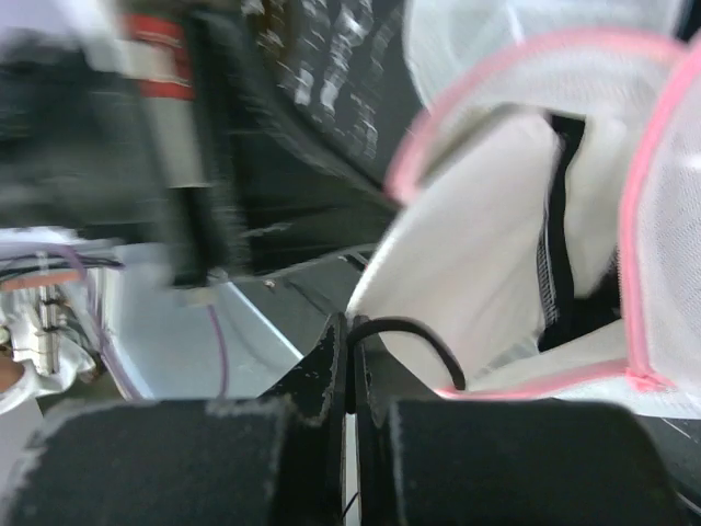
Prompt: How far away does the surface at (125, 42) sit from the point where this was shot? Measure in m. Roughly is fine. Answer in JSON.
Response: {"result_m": 0.11}

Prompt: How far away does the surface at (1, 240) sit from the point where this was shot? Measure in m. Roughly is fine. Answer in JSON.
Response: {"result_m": 0.62}

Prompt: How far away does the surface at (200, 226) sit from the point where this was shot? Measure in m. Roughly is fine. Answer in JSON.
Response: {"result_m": 0.15}

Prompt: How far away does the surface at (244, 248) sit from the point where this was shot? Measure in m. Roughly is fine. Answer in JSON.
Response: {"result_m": 0.17}

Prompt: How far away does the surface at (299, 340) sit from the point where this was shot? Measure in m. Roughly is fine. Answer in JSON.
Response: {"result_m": 0.43}

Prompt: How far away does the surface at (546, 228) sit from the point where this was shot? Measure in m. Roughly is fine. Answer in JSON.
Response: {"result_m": 0.21}

